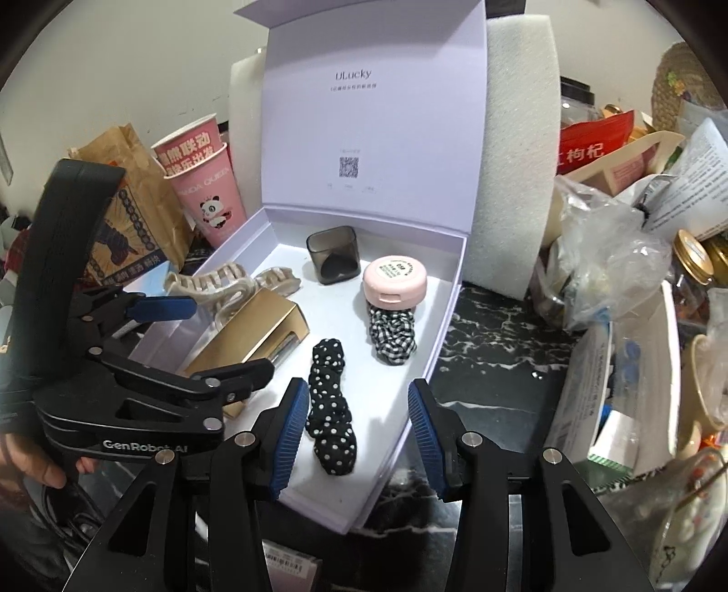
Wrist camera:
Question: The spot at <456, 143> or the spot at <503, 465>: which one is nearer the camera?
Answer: The spot at <503, 465>

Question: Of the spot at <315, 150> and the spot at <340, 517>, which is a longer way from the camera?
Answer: The spot at <315, 150>

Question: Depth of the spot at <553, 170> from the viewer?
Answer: Approximately 0.147 m

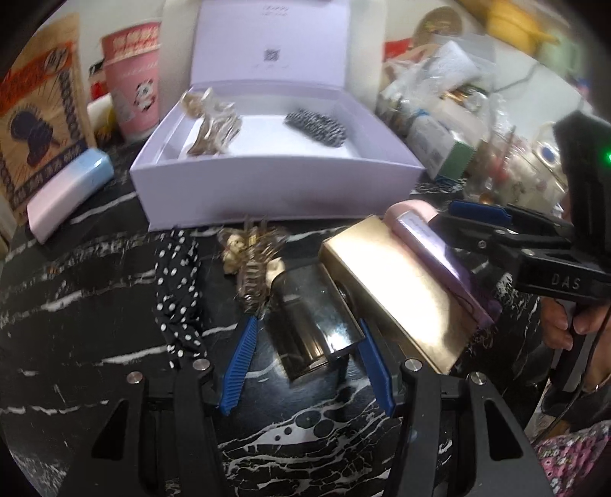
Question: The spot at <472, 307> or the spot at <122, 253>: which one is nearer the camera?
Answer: The spot at <472, 307>

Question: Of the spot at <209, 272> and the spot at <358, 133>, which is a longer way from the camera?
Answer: The spot at <358, 133>

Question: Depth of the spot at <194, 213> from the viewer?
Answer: Approximately 0.158 m

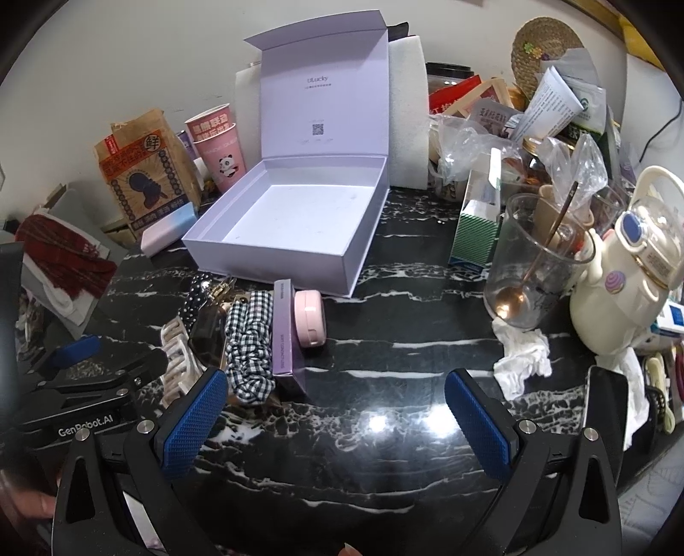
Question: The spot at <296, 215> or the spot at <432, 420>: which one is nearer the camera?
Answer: The spot at <432, 420>

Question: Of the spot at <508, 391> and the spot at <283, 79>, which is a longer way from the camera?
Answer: The spot at <283, 79>

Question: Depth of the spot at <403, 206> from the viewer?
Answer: Approximately 0.361 m

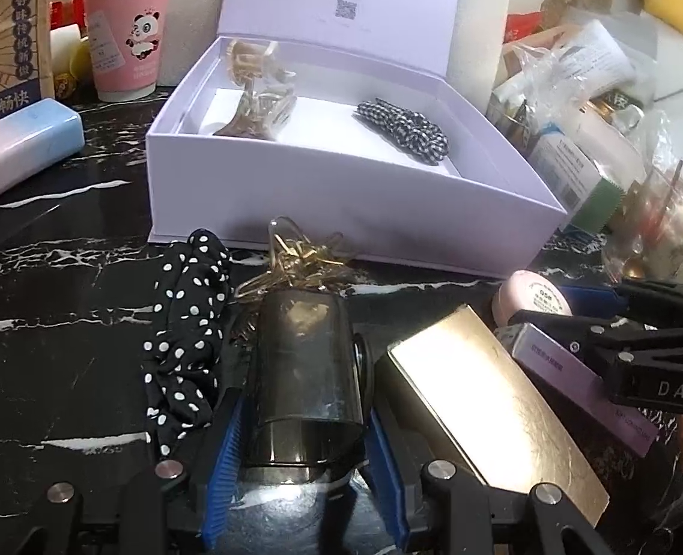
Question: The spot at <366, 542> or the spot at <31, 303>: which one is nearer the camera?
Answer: The spot at <366, 542>

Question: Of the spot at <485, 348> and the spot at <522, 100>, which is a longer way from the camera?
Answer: The spot at <522, 100>

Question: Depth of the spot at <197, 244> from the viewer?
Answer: Approximately 0.140 m

